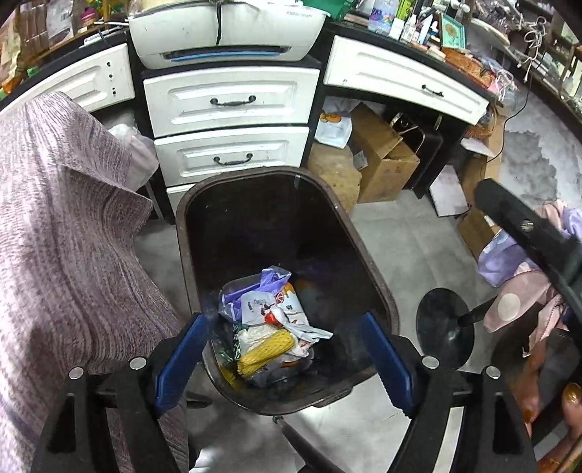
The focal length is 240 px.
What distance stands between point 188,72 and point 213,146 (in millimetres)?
228

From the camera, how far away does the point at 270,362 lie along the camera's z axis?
0.368 metres

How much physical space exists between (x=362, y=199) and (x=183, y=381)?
1.099 m

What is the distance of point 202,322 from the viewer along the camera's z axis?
9.8 cm

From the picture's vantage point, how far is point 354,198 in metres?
0.910

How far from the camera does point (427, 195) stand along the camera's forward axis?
126.6cm

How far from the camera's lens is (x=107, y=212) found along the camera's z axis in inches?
6.45

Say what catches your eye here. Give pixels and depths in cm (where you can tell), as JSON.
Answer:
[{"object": "purple knitted cloth", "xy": [45, 238]}, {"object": "yellow foam net", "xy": [267, 352]}, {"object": "dark brown trash bin", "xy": [190, 238], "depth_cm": 27.0}]

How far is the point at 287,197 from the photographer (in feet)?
1.235

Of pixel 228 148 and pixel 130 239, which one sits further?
pixel 228 148

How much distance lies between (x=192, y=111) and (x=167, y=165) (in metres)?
0.177

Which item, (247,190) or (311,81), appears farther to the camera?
(311,81)

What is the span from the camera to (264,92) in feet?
1.718

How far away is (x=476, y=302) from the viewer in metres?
0.920

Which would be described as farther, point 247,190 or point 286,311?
point 286,311

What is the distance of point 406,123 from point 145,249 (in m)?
1.256

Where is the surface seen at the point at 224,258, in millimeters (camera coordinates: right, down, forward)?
(-124, 40, 438)

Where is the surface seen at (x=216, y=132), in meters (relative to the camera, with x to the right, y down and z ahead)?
(-0.195, -0.277, 0.574)
